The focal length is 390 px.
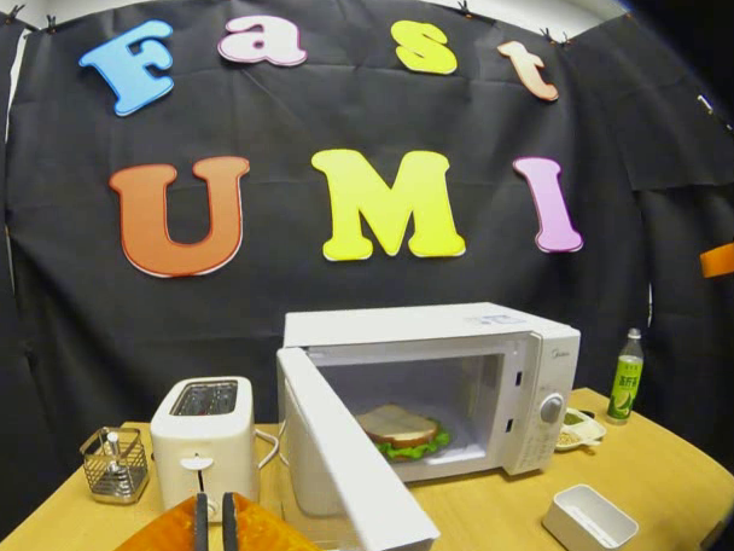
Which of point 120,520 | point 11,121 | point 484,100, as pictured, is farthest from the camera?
point 484,100

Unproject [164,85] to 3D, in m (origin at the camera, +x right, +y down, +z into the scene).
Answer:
(-0.415, -0.541, 0.730)

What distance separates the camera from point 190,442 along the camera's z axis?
333 mm

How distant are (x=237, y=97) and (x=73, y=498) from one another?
3.131 feet

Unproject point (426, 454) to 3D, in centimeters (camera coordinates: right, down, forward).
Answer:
(10.1, 27.0, 48.4)

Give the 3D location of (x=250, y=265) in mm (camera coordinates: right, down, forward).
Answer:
(-235, -26, 763)

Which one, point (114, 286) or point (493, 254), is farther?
point (493, 254)

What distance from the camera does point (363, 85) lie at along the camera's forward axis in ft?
2.872

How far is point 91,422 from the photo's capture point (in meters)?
0.614

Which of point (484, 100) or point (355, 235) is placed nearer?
point (355, 235)

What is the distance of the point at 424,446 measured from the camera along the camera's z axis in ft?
1.547

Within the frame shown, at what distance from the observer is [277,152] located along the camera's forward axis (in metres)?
0.806

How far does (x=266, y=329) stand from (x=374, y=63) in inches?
32.05

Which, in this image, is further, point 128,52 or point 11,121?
point 128,52

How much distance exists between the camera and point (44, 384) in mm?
575

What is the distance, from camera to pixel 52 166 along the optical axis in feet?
2.014

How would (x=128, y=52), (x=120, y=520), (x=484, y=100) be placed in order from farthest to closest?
(x=484, y=100)
(x=128, y=52)
(x=120, y=520)

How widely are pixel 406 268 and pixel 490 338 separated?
42.0cm

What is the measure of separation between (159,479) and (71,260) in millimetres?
570

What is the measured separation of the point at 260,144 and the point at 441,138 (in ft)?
1.459

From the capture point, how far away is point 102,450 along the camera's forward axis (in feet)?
1.134

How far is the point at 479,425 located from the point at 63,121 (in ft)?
3.545

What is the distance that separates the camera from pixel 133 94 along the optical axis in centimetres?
70.3
